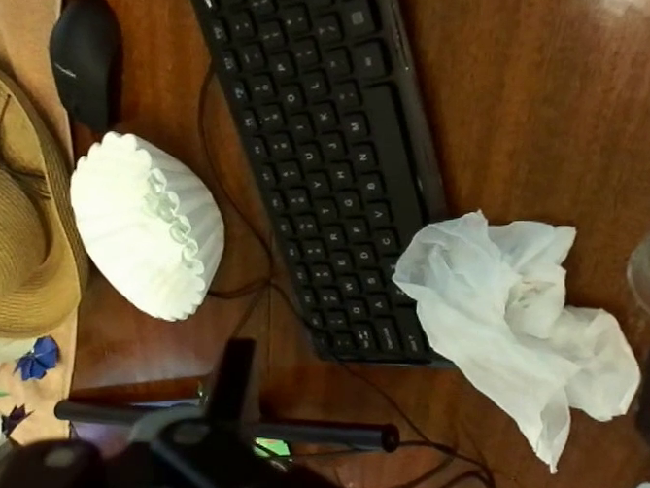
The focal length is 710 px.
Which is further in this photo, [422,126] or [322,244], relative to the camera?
[322,244]

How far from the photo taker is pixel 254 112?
465 mm

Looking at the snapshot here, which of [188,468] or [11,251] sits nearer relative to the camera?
[188,468]

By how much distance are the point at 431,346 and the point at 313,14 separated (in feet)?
0.696

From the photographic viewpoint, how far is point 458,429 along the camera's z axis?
52.8cm

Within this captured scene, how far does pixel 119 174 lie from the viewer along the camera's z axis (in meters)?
0.551

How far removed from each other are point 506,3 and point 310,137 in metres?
0.141

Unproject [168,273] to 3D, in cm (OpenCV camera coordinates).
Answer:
(-13.1, 2.5, 59.3)

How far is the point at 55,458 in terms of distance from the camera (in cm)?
10.3

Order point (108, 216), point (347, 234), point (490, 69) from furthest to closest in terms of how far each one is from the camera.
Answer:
point (108, 216) > point (347, 234) > point (490, 69)

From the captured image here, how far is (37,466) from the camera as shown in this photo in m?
0.102

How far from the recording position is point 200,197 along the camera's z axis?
0.537 m

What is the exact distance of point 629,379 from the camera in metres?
0.410

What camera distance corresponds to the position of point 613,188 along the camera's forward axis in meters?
0.379

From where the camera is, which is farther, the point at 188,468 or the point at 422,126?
the point at 422,126

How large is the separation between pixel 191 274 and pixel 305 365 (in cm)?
12.5

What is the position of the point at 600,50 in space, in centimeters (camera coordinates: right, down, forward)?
(13.2, -9.2, 35.0)

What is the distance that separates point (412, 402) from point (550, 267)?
0.616ft

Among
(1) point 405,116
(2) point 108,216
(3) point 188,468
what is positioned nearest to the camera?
(3) point 188,468

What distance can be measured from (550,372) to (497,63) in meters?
0.173

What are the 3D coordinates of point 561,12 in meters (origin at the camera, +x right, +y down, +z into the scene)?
(0.113, -0.111, 0.353)

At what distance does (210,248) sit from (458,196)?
0.200m

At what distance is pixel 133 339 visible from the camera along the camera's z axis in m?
0.739
